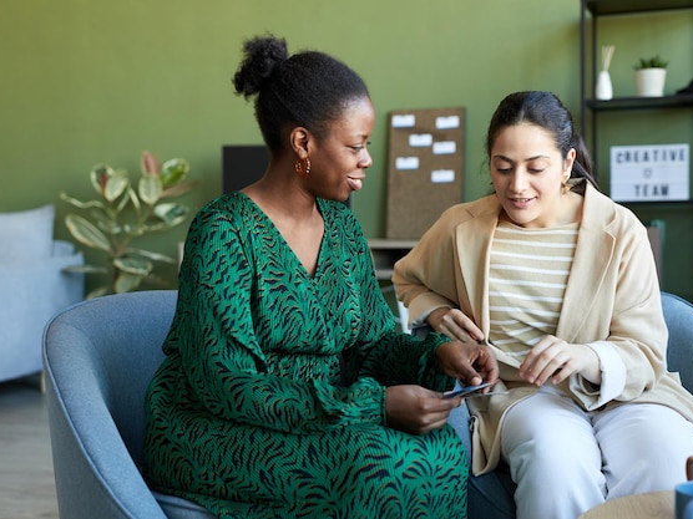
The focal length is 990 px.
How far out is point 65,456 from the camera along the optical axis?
1.70m

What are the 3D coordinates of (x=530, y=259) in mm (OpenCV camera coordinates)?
(374, 0, 2023)

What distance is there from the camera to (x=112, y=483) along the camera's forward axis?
5.25 ft

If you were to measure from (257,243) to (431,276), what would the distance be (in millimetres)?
547

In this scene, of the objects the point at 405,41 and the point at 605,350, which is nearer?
the point at 605,350

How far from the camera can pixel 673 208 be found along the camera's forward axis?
4905 millimetres

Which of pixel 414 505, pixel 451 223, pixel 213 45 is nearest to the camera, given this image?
pixel 414 505

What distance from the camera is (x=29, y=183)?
6246 mm

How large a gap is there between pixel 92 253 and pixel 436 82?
2.39 meters

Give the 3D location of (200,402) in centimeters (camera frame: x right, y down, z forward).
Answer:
(-26, 25, 175)

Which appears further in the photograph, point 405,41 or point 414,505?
point 405,41

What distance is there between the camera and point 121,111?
5.97 m

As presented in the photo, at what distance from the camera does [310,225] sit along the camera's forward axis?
1.92m

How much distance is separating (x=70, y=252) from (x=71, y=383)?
4097 millimetres

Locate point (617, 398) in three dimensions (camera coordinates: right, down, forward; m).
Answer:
(0.51, 0.26, 1.87)

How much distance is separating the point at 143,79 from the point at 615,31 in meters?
2.71

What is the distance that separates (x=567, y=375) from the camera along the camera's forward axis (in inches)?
69.6

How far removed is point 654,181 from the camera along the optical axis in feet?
15.8

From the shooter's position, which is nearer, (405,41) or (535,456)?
(535,456)

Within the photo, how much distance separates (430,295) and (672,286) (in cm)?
310

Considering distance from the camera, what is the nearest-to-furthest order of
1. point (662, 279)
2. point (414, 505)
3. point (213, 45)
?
point (414, 505) → point (662, 279) → point (213, 45)

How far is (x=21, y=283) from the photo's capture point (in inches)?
197

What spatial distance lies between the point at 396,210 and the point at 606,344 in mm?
3510
